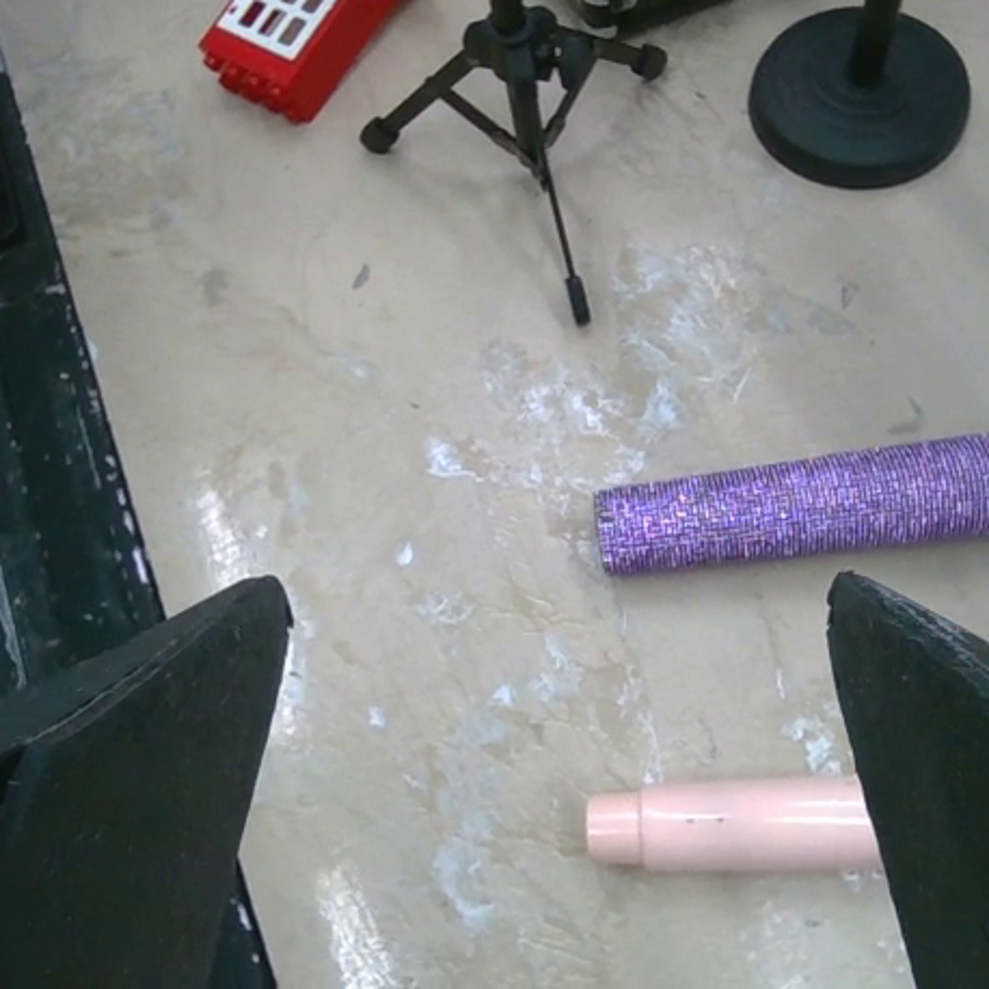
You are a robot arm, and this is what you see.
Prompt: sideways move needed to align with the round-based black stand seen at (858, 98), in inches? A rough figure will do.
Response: Right: 6 inches

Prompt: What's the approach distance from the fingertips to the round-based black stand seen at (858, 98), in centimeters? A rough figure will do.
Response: 37 centimeters

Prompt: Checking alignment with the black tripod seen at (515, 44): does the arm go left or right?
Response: Left

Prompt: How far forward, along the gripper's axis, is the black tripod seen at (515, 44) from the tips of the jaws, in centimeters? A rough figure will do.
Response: 32 centimeters

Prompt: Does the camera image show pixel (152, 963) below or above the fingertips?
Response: Below

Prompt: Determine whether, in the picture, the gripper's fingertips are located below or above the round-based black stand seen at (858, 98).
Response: Below

